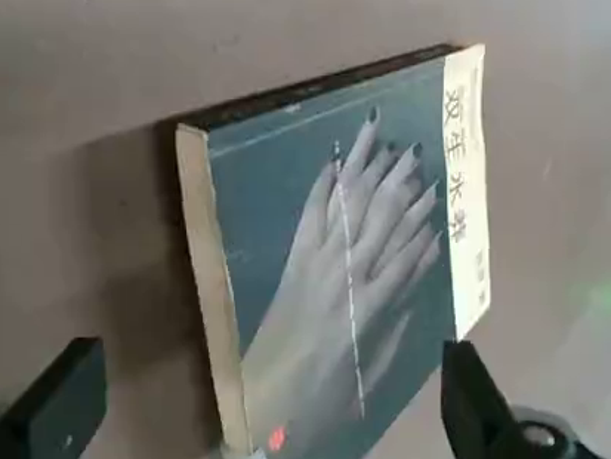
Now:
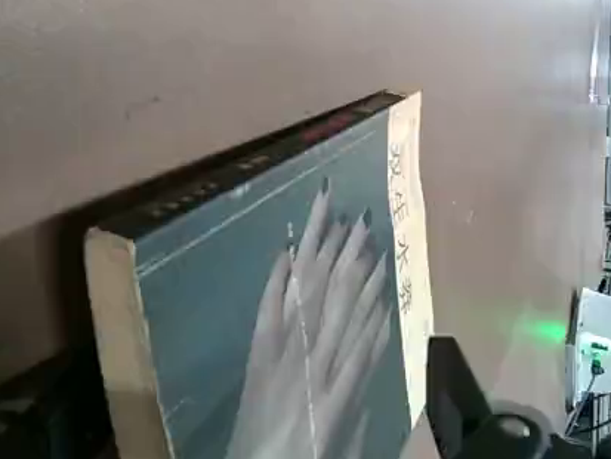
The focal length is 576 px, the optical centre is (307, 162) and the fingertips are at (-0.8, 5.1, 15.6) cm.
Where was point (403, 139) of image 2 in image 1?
[462, 86]
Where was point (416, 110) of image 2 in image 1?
[478, 61]
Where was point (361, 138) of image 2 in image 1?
[413, 80]
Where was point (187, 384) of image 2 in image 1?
[243, 242]
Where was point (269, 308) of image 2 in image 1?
[315, 205]
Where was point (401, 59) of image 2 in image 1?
[471, 16]
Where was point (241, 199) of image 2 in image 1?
[293, 115]
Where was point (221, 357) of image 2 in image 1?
[272, 231]
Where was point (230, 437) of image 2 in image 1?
[275, 293]
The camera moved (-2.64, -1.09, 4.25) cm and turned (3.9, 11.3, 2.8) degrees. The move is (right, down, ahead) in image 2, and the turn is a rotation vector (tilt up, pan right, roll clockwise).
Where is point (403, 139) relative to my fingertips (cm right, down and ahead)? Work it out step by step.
Same point in image 1: (462, 86)
Lens distortion: small
Corrected for the turn = (462, 86) rotated by (-3.9, -11.3, -2.8) degrees = (341, 123)
Disparity in x = 341 - 403 = -62 px
Pixels from centre = 341 - 307 = 34 px
Depth = (focal length * move right - pixels from centre * move ahead) / disparity = (576 * (-2.64) - 34 * 4.25) / (-62) = (-1520.64 - 144.5) / (-62) = -1665.14 / (-62) = 26.9 cm
Right of the camera = (x - centre x) * depth / focal length = (403 - 307) * 26.9 / 576 = 4.5 cm
Down from the camera = (y - centre y) * depth / focal length = (139 - 162) * 26.9 / 576 = -1.1 cm
Offset = (right, down, depth) - fingertips = (4.5, -1.1, 26.9) - (-0.8, 5.1, 15.6) = (5.3, -6.2, 11.3) cm
Between the fingers? no
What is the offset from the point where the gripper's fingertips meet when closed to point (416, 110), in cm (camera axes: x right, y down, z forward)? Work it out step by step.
Same point in image 1: (478, 61)
Lens distortion: small
Corrected for the turn = (478, 61) rotated by (-3.9, -11.3, -2.8) degrees = (355, 99)
Disparity in x = 355 - 416 = -61 px
Pixels from centre = 355 - 307 = 48 px
Depth = (focal length * move right - pixels from centre * move ahead) / disparity = (576 * (-2.64) - 48 * 4.25) / (-61) = (-1520.64 - 204) / (-61) = -1724.64 / (-61) = 28.3 cm
Right of the camera = (x - centre x) * depth / focal length = (416 - 307) * 28.3 / 576 = 5.4 cm
Down from the camera = (y - centre y) * depth / focal length = (110 - 162) * 28.3 / 576 = -2.6 cm
Offset = (right, down, depth) - fingertips = (5.4, -2.6, 28.3) - (-0.8, 5.1, 15.6) = (6.2, -7.7, 12.7) cm
Between the fingers? no
